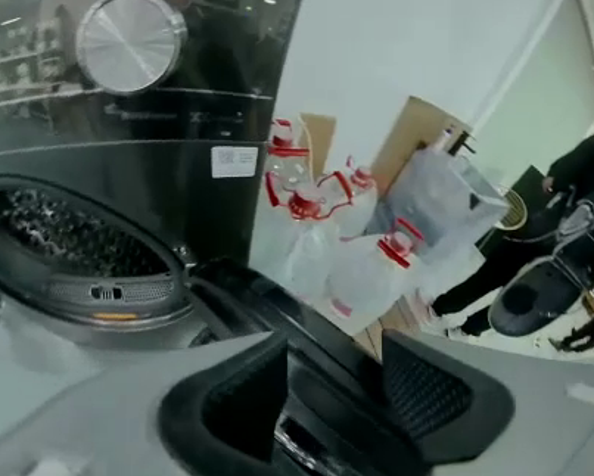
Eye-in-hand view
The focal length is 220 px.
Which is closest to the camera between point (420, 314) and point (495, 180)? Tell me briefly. Point (420, 314).
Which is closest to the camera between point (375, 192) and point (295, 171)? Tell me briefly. Point (295, 171).
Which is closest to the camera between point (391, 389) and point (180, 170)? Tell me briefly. Point (391, 389).
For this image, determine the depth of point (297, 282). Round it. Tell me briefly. Around 54 cm.
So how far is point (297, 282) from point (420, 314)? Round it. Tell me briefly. They're about 106 cm apart.
